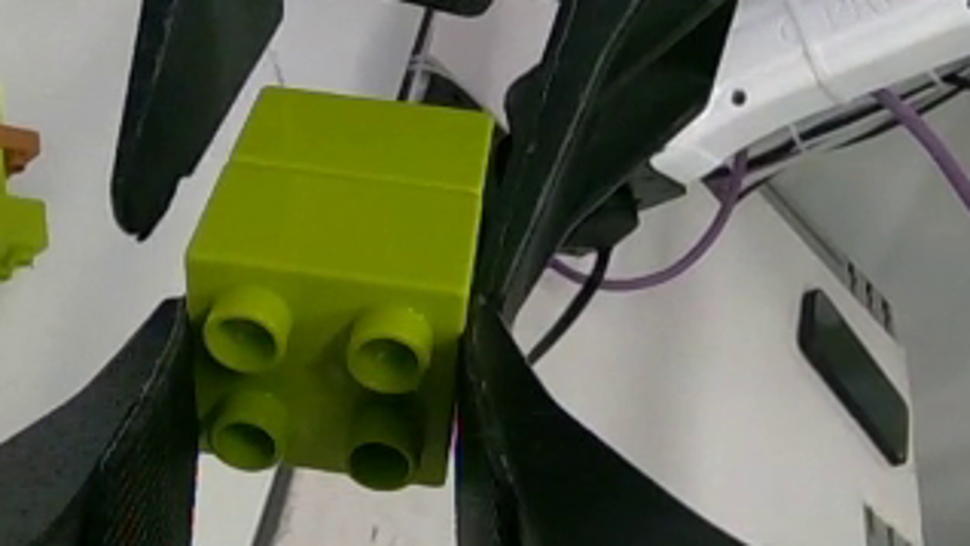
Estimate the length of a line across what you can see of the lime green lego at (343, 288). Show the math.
Actual size: about 3.1 cm
Opposite edges: (188, 267), (469, 306)
Size in the image = sqrt((469 - 188)^2 + (306 - 267)^2) = 284 px
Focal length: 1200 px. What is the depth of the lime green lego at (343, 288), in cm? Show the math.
Distance = focal length * actual size / size in the image = 1200 * 3.1 / 284 = 13.1 cm
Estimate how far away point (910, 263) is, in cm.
111.5
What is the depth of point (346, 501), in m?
0.09
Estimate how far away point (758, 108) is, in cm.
52.9
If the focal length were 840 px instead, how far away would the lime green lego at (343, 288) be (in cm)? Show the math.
Distance = focal length * actual size / size in the image = 840 * 3.1 / 284 = 9.2 cm
